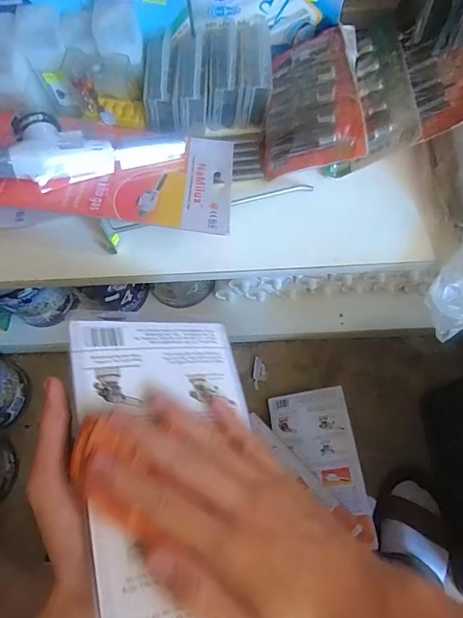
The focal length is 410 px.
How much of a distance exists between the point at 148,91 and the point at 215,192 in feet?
0.363

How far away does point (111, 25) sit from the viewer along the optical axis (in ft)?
1.179

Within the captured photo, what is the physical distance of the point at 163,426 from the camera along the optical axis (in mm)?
245

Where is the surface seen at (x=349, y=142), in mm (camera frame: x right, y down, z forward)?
(104, -147, 366)

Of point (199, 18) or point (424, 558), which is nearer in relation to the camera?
point (199, 18)

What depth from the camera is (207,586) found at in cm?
20.5

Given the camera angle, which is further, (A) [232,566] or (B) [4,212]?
(B) [4,212]

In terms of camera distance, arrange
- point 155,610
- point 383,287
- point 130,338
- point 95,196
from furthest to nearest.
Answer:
point 383,287 → point 95,196 → point 130,338 → point 155,610

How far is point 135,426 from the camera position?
0.238 meters

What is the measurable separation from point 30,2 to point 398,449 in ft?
2.362

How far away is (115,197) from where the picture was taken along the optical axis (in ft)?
1.182

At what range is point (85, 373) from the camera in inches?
10.04

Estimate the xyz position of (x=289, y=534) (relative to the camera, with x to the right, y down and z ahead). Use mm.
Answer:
(32, 123, 226)

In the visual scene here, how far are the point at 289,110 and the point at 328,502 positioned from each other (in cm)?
50.4

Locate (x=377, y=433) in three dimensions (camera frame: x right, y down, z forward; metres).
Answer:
(0.237, 0.202, 0.671)

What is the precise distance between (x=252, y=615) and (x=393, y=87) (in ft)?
1.412

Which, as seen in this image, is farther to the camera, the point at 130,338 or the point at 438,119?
the point at 438,119

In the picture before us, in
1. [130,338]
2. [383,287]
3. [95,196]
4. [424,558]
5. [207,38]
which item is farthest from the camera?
[383,287]

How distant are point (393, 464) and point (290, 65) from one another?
572 millimetres

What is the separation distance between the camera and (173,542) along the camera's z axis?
21.1 cm

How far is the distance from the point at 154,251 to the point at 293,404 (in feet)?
1.221

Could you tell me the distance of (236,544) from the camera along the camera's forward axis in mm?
213

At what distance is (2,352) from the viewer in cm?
71.4
